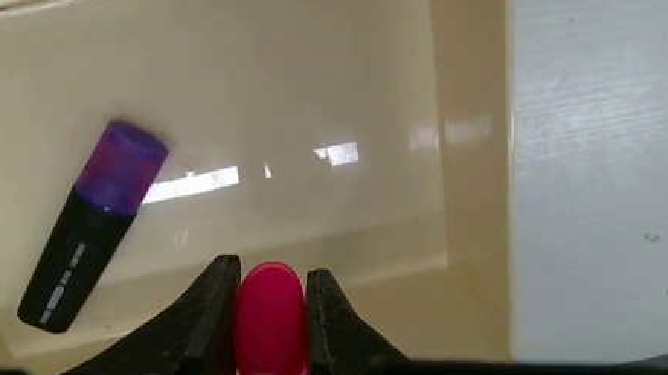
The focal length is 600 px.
The width of the purple cap at column 125, row 160 is 1.0 in.
Seen from the camera, the pink-capped black highlighter marker at column 272, row 310 lies at a depth of 4.4 in.
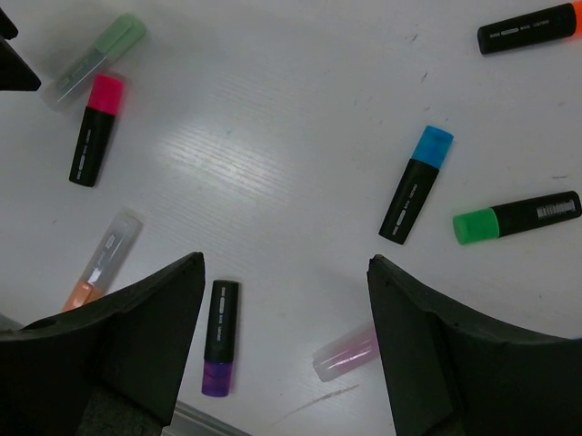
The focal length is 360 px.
The width of the pink-capped black marker at column 102, row 109 is 1.0 in.
Seen from the camera, the pale green marker at column 120, row 36 lies at a depth of 12.9 in.
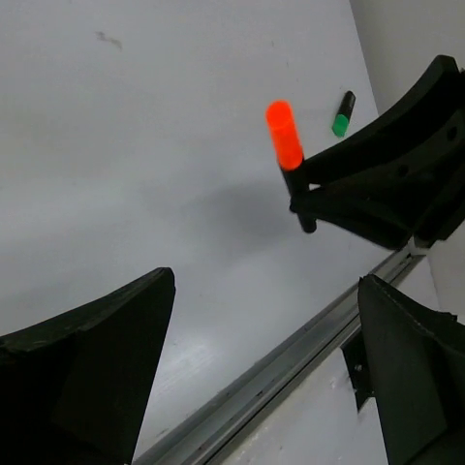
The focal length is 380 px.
The width of the orange cap at column 280, row 118 is 0.6 in.
Seen from the camera, the green-capped marker at column 342, row 118 lies at a depth of 25.7 in.
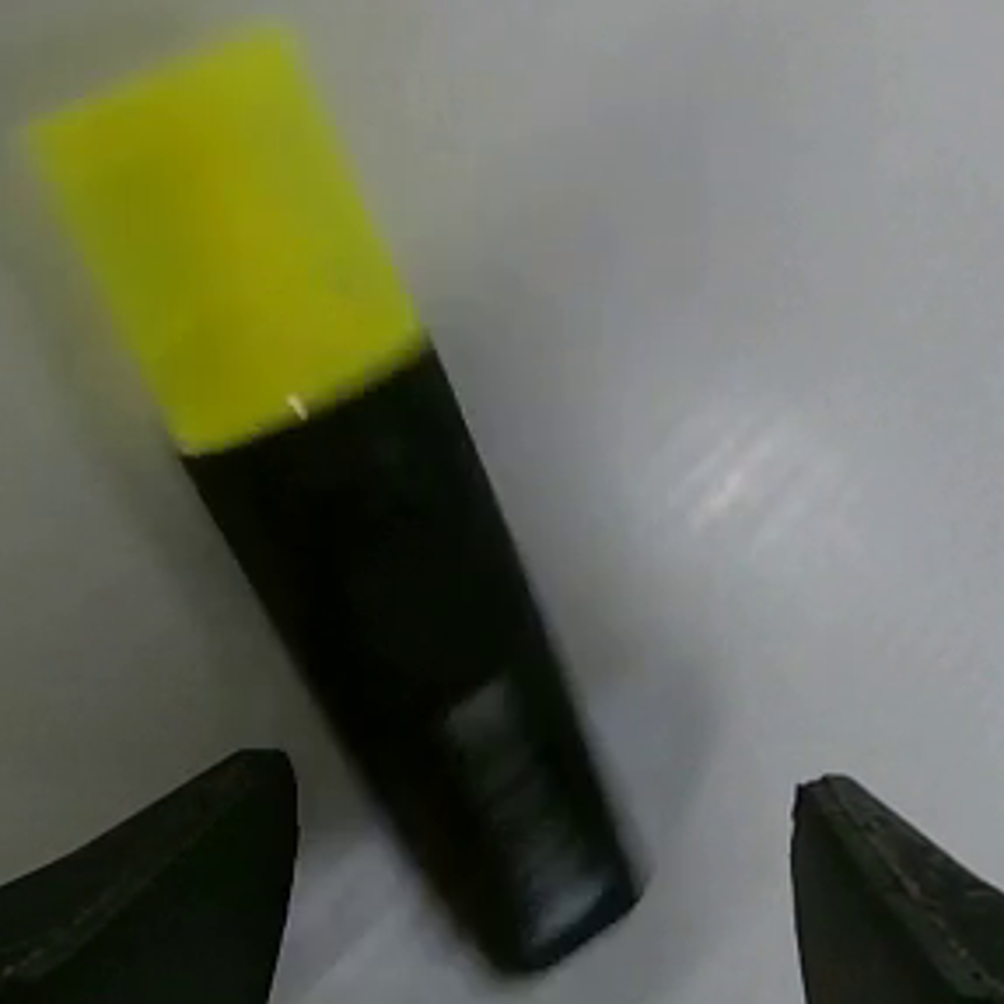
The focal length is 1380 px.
The width of the yellow cap at column 204, row 190 is 1.0 in.
Seen from the camera, the yellow cap at column 204, row 190 lies at a depth of 4.8 in.
